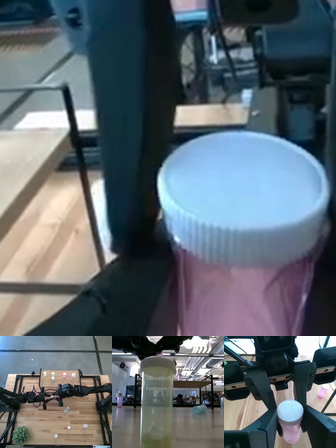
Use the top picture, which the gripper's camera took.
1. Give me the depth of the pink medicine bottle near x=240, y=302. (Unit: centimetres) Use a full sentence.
The camera is separated from the pink medicine bottle near x=240, y=302 by 8.8 centimetres.
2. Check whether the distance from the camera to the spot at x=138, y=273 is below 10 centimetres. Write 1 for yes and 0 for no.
1
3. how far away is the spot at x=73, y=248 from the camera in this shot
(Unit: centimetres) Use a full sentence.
Looking through the camera, the spot at x=73, y=248 is about 52.5 centimetres away.
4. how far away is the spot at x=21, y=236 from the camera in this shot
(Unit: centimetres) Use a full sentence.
The distance between the lens and the spot at x=21, y=236 is 55.6 centimetres.
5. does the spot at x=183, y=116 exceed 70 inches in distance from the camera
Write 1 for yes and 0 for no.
0
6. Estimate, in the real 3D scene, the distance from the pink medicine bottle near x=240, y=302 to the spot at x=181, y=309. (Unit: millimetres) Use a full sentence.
The distance from the pink medicine bottle near x=240, y=302 to the spot at x=181, y=309 is 12 millimetres.
